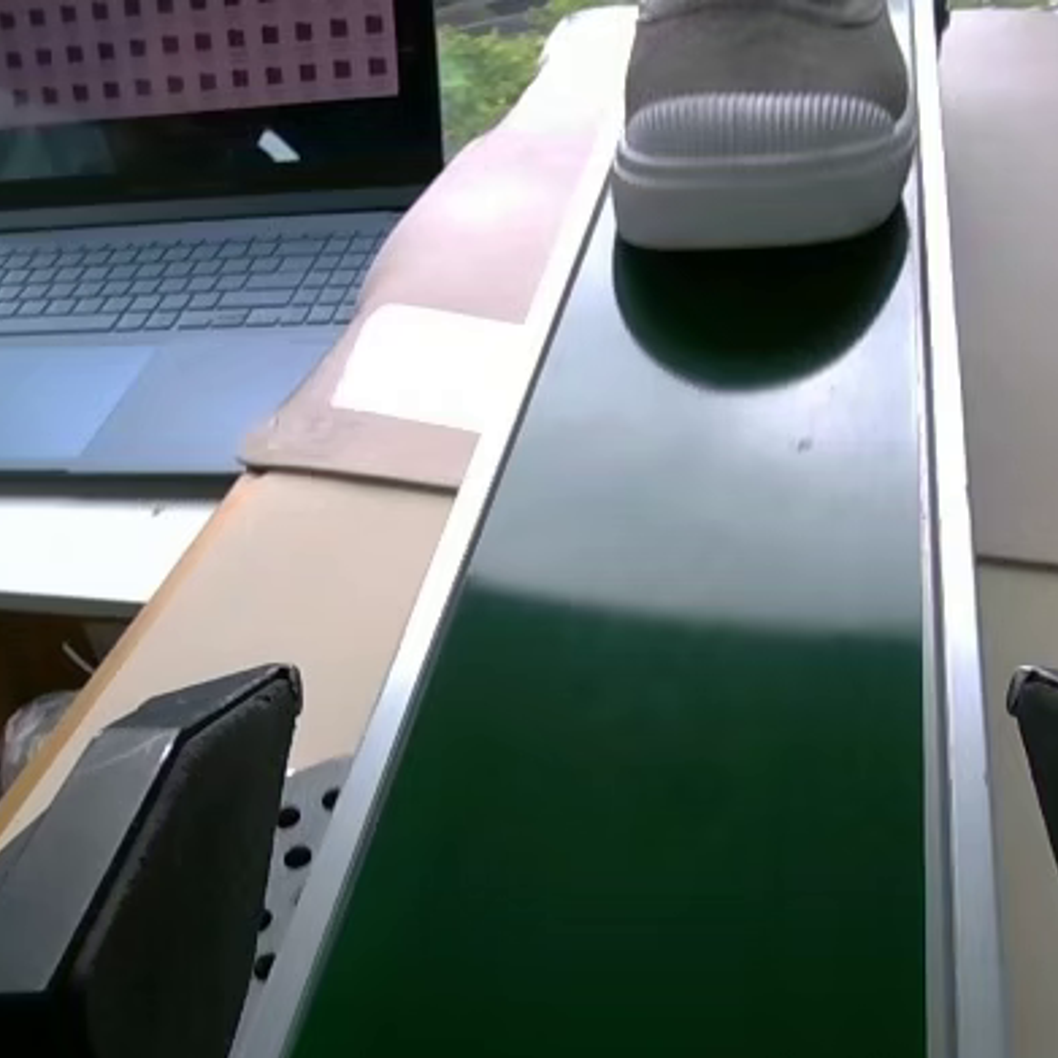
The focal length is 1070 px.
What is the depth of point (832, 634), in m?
0.179
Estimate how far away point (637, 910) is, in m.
0.151
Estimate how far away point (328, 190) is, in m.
0.600
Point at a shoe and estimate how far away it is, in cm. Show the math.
Location: (772, 133)
Opposite edges: (626, 124), (915, 124)
Span in pixels = 915 − 626 = 289 px
True span ≈ 7.4 cm
Distance = focal length × true span / span in pixels = 1070 × 7.4 / 289 = 27.4 cm
